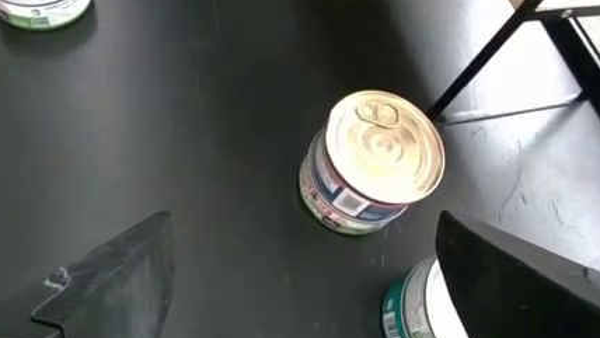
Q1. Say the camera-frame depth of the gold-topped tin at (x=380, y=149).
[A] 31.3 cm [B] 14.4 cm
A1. [A] 31.3 cm

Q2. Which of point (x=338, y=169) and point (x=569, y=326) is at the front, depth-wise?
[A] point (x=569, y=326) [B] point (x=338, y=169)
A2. [A] point (x=569, y=326)

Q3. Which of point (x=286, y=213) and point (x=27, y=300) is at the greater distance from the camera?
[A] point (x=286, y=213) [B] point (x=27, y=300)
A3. [A] point (x=286, y=213)

